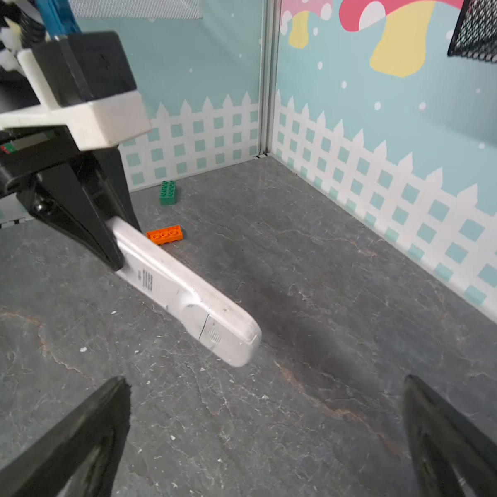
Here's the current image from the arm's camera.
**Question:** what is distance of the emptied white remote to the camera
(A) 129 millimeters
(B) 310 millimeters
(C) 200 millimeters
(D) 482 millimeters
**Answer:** (C) 200 millimeters

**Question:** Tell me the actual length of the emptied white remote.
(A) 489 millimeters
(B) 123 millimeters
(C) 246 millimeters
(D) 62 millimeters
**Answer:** (B) 123 millimeters

